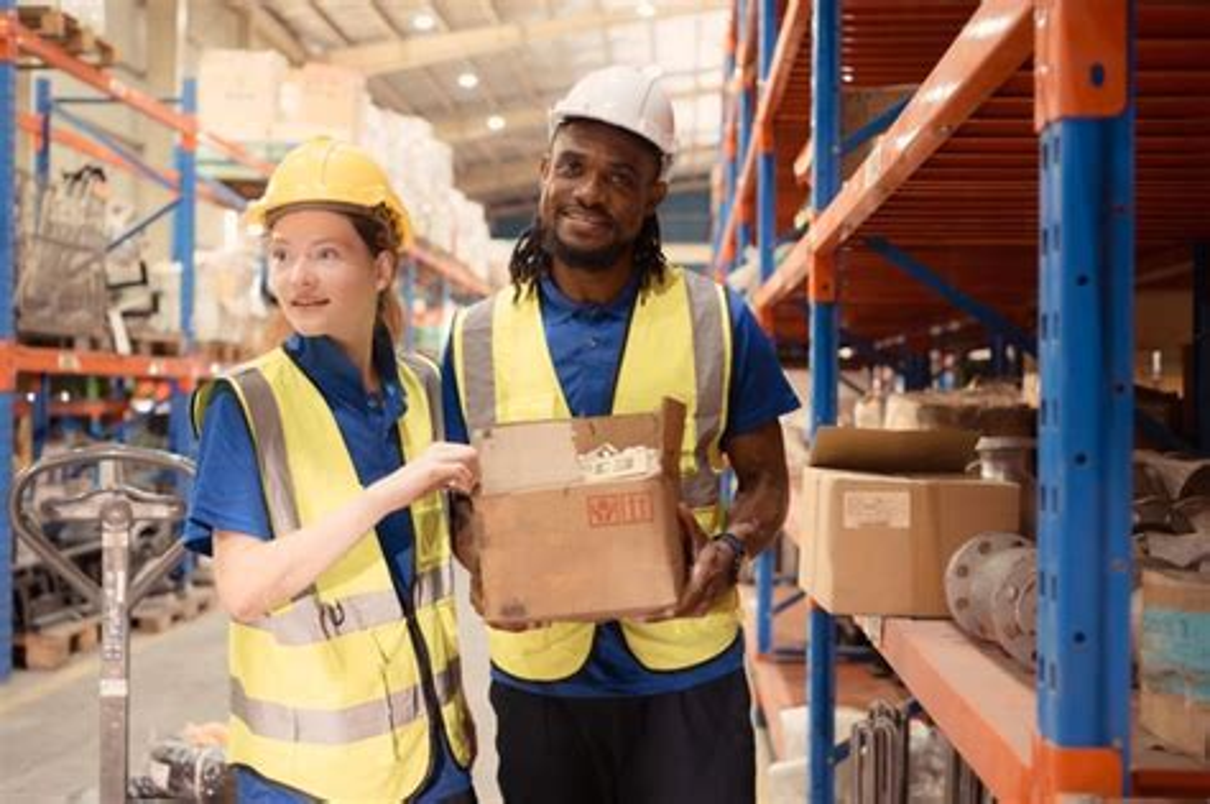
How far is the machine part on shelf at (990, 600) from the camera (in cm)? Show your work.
Opposite edges: (1015, 534), (1016, 663)
True size ≈ 22.7 cm
Apparent size = sqrt((1016 - 1015)^2 + (663 - 534)^2) = 129 px
Focal length ≈ 1230 px
Distance = focal length * true size / apparent size = 1230 * 22.7 / 129 = 216.4 cm
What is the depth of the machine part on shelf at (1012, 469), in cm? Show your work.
Opposite edges: (1022, 436), (1024, 535)
True size ≈ 21.5 cm
Apparent size = sqrt((1024 - 1022)^2 + (535 - 436)^2) = 99 px
Distance = focal length * true size / apparent size = 1230 * 21.5 / 99 = 267.1 cm
